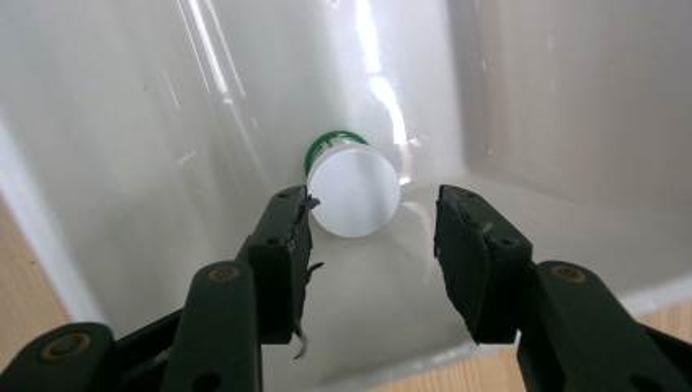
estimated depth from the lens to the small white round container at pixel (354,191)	14.7 centimeters
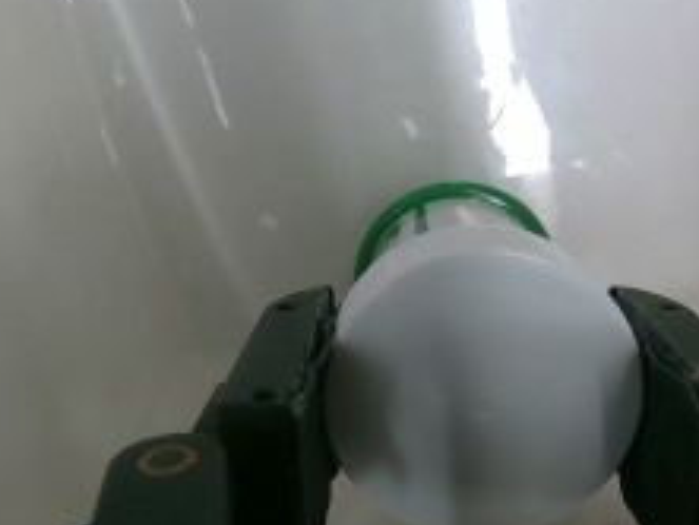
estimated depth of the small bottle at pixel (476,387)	8.3 centimeters
